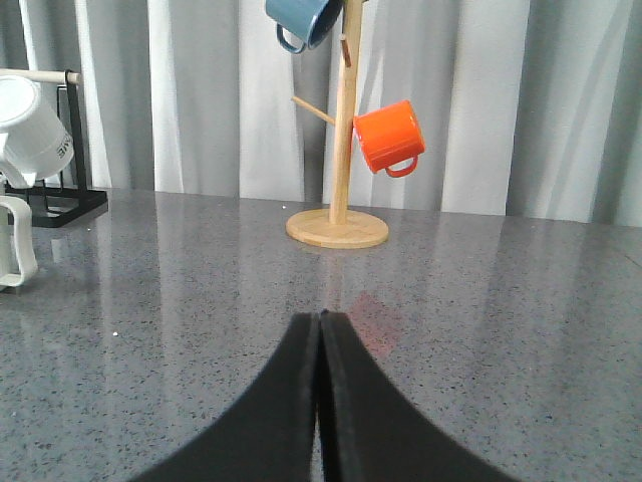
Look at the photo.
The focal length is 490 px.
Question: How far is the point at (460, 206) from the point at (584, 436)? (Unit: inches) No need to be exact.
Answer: 19 in.

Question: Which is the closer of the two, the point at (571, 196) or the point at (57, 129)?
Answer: The point at (57, 129).

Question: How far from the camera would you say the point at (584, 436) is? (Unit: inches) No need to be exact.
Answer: 12 in.

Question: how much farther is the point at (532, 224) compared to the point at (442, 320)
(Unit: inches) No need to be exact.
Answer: 11 in.

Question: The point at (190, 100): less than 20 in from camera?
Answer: Nope.

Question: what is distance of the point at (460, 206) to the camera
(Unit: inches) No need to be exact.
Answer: 30 in.

